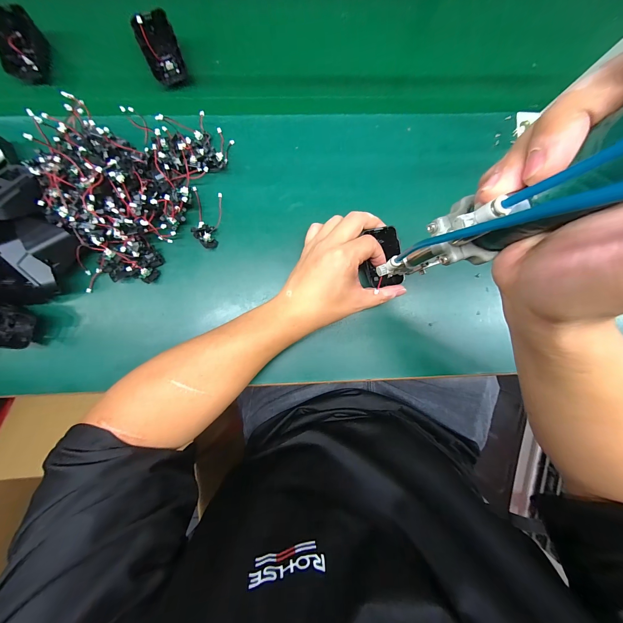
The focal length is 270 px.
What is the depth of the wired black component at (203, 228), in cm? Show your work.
Edge pixels: (217, 193), (215, 248)
Physical span ~ 6.8 cm
Span in pixels = sqrt((217 - 215)**2 + (248 - 193)**2) = 55 px
Distance = focal length * physical span / span in pixels = 270 * 6.8 / 55 = 33.4 cm
